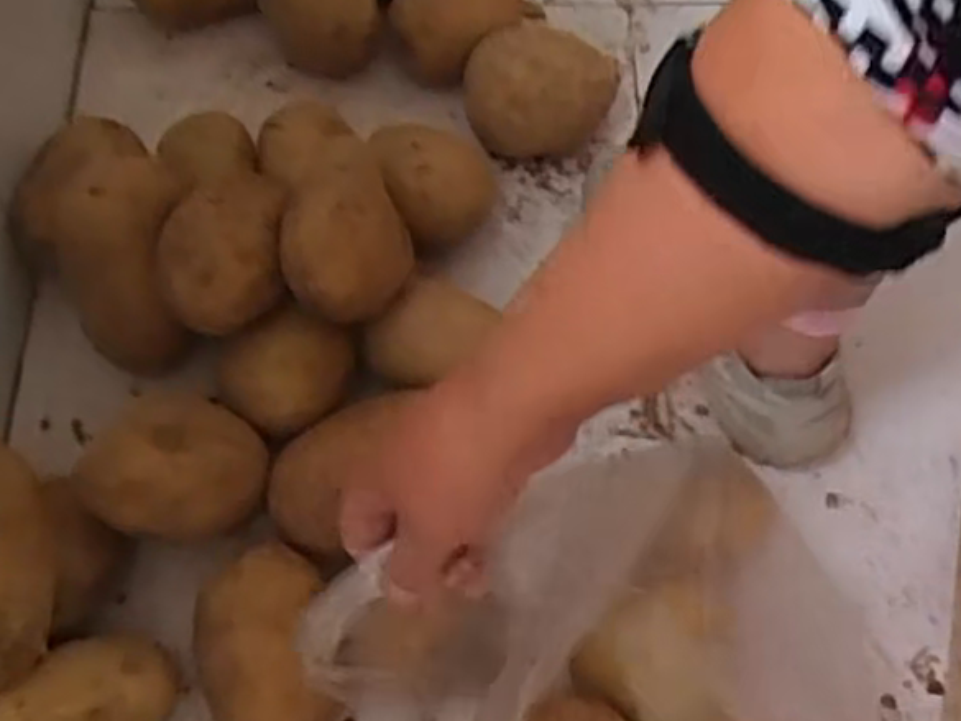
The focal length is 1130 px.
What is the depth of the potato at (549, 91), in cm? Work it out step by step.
Edge pixels: (462, 89), (618, 89)
True size ≈ 11.0 cm
Size in the image = 618 - 462 = 156 px
Depth = focal length · true size / size in the image = 1130 · 11.0 / 156 = 79.7 cm
